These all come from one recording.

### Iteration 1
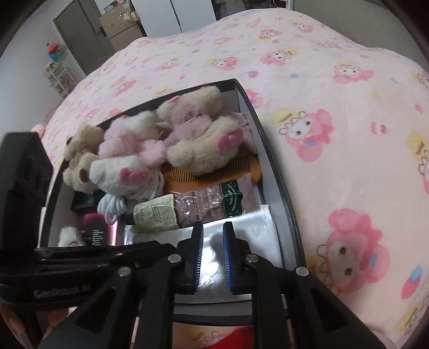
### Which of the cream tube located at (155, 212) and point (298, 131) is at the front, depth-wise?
the cream tube located at (155, 212)

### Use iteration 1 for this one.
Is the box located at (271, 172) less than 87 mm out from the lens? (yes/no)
no

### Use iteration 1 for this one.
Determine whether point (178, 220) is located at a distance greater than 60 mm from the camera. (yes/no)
yes


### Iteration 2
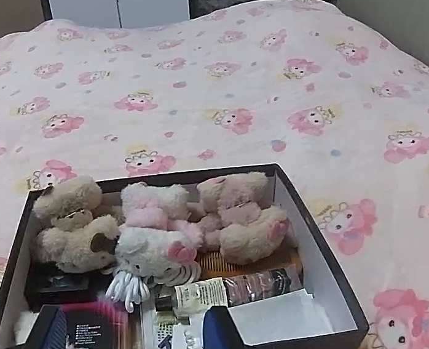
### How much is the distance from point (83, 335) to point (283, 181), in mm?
272 mm

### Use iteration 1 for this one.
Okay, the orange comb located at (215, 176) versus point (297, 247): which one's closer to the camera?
point (297, 247)

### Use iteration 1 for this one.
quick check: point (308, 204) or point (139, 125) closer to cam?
point (308, 204)

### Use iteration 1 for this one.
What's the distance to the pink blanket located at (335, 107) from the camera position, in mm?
160 mm

